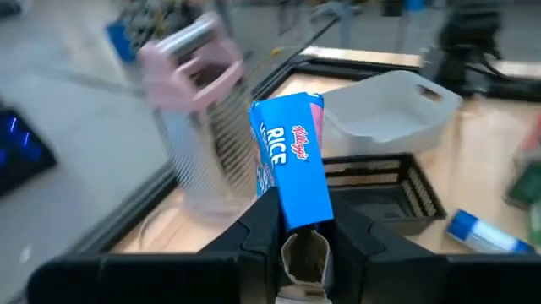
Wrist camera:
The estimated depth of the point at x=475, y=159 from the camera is 0.43m.
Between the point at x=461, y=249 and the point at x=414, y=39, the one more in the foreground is the point at x=461, y=249.
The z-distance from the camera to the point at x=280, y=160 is 0.10m.
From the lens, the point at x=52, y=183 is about 1.84m away.
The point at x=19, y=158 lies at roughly 1.81m from the camera.
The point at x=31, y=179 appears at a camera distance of 1.90m.
